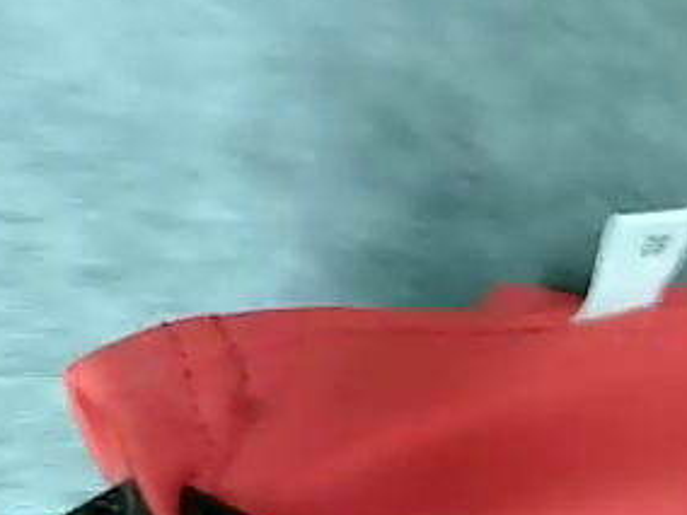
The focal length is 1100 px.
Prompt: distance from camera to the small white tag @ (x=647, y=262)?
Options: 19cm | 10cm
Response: 19cm

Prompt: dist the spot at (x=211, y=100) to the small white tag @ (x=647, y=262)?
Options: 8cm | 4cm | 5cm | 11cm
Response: 8cm

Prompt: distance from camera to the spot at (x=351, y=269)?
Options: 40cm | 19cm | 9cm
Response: 19cm

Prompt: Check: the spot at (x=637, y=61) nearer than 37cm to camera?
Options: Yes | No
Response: Yes

